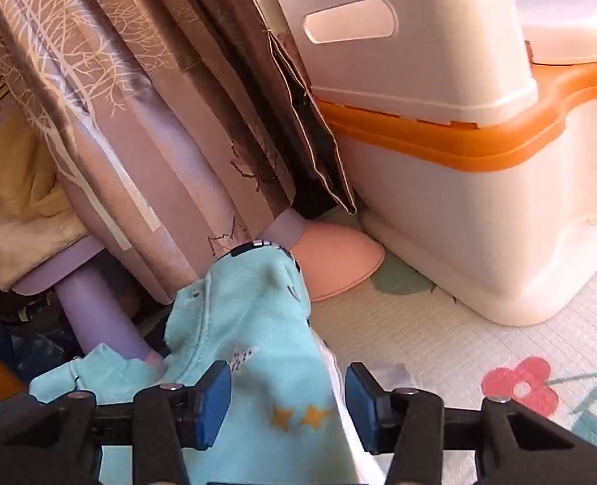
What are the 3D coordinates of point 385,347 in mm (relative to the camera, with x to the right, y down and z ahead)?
(68, 81, 315)

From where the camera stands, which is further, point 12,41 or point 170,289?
point 170,289

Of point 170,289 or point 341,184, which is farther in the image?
point 341,184

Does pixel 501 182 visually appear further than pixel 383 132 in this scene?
No

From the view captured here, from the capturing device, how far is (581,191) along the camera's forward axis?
283 millimetres

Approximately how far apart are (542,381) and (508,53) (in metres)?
0.21

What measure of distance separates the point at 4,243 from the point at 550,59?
45.8 centimetres

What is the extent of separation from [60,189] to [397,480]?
346 millimetres

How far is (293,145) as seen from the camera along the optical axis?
0.39 meters

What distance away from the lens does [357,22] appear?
0.929 ft

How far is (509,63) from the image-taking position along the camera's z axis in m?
0.21

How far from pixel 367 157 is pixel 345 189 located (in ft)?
0.16

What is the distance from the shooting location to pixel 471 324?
296 millimetres

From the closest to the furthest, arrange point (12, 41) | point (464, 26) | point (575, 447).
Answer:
1. point (575, 447)
2. point (464, 26)
3. point (12, 41)

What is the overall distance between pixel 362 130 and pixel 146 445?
29.7 centimetres

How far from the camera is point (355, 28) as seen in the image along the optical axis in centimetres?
28.9

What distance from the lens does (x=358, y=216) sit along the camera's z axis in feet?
1.41

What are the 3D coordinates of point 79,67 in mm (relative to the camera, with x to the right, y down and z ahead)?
(-165, -136, 271)

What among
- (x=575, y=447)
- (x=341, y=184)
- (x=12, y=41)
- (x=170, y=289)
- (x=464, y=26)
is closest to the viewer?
(x=575, y=447)

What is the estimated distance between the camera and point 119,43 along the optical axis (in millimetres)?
289

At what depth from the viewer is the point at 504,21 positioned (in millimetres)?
196

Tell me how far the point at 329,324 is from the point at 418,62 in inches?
8.80

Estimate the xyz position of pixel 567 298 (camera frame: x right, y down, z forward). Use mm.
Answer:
(204, 39, 270)
